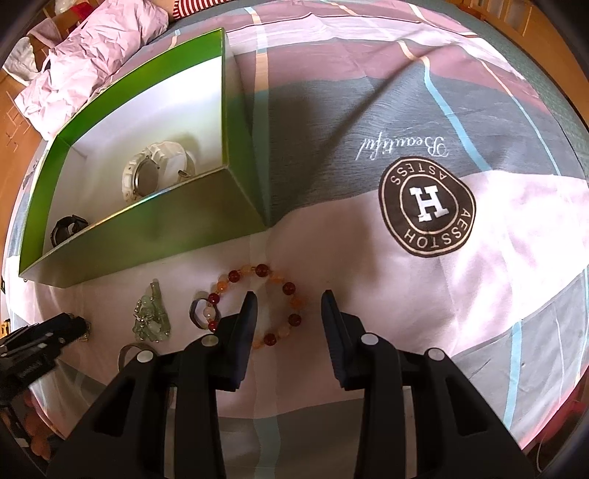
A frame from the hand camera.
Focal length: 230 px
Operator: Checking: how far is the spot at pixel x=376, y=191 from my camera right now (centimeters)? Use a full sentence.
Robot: From the viewpoint of this photo, the spot at pixel x=376, y=191 is 15.0 centimeters away.
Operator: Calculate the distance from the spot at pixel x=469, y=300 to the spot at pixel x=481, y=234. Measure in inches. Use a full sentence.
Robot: Measured in 3D, the distance from the spot at pixel x=469, y=300 to the spot at pixel x=481, y=234 is 2.0 inches.
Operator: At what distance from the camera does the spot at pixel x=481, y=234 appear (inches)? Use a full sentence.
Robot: In this image, the depth of the spot at pixel x=481, y=234 is roughly 4.9 inches.
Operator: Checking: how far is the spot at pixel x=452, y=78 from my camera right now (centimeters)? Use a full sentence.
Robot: The camera sees the spot at pixel x=452, y=78 at a depth of 18.3 centimeters.
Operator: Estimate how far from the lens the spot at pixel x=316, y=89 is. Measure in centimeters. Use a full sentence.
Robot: The distance from the camera to the spot at pixel x=316, y=89 is 19.1 centimeters.
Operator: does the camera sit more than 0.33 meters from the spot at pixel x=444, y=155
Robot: nope
